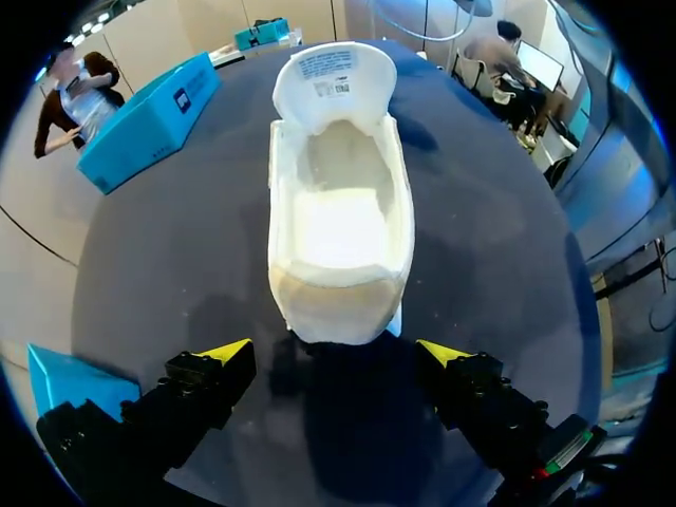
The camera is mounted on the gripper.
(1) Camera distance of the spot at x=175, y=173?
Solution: 11.4 inches
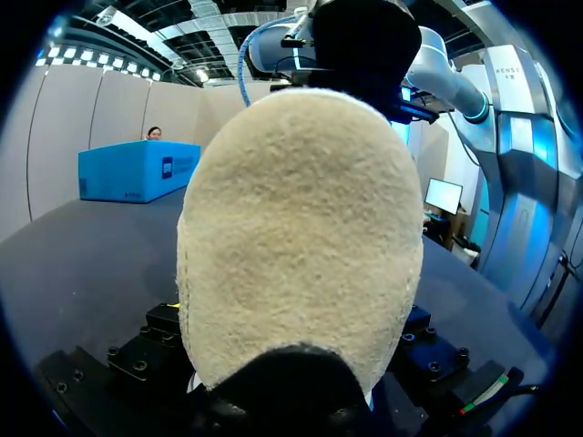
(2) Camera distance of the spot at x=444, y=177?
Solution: 85.6 inches
